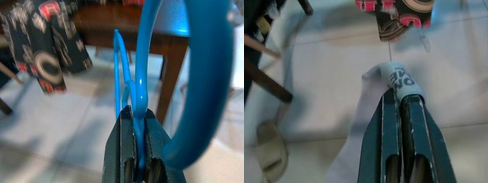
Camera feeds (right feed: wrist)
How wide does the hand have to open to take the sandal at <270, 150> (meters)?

0.118 m

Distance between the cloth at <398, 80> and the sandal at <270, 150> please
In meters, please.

0.920 m

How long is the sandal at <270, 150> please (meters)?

0.256 m

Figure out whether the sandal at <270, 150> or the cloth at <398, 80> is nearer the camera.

the cloth

